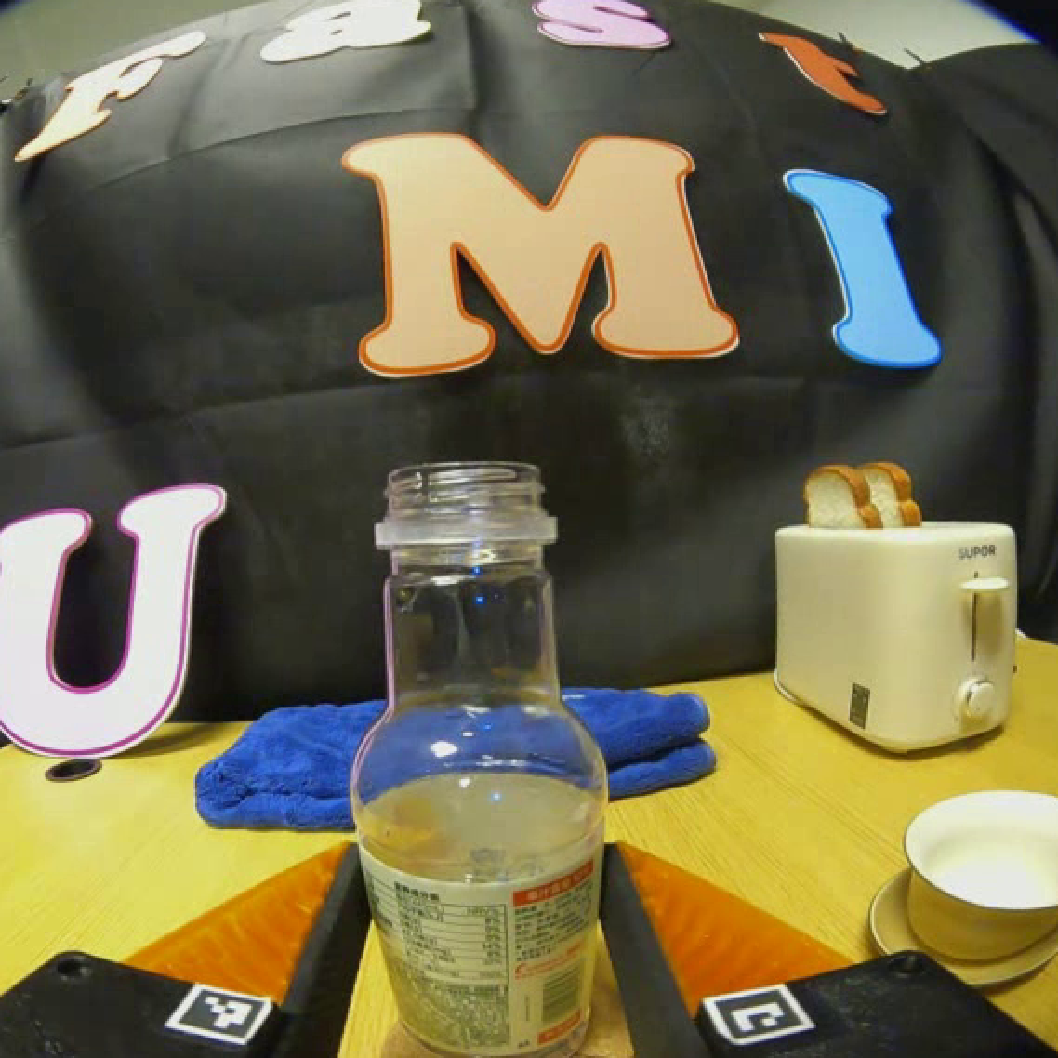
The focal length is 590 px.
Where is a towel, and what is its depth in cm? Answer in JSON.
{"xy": [272, 781], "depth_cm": 33.2}
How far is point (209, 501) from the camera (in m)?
0.493
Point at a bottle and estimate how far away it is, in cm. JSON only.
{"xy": [478, 772], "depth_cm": 10.7}
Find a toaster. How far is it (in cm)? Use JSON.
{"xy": [900, 601], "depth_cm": 29.2}
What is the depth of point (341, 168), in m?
0.413
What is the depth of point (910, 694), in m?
0.292
